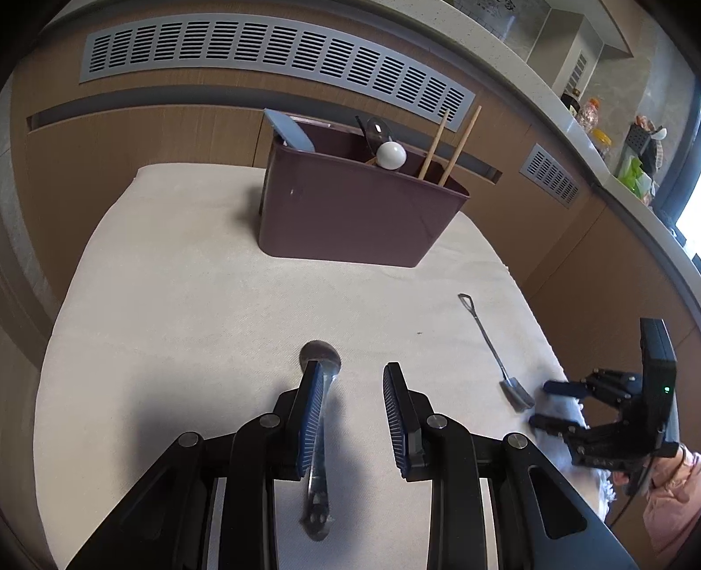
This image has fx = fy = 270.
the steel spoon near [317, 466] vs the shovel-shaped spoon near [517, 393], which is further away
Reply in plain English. Between the steel spoon near [317, 466] and the shovel-shaped spoon near [517, 393], the one lying at greater depth is the shovel-shaped spoon.
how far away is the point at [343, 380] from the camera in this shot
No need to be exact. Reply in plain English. In this image, the depth of the point at [343, 380] is roughly 175 millimeters.
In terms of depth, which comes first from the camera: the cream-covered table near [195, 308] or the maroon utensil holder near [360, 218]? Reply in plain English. Comparing how far the cream-covered table near [195, 308] and the maroon utensil holder near [360, 218] are from the camera, the nearer is the cream-covered table.
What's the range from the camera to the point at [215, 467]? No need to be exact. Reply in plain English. Relative to the camera, the point at [215, 467] sits at a depth of 60 millimeters.
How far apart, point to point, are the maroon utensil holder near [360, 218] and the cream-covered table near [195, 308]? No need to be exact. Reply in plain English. Measured point to point, the maroon utensil holder near [360, 218] and the cream-covered table near [195, 308] are 146 millimeters apart.
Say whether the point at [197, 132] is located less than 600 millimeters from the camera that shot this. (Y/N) Y
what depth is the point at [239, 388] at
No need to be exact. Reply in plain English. The estimated depth of the point at [239, 388] from the camera is 147 millimeters.
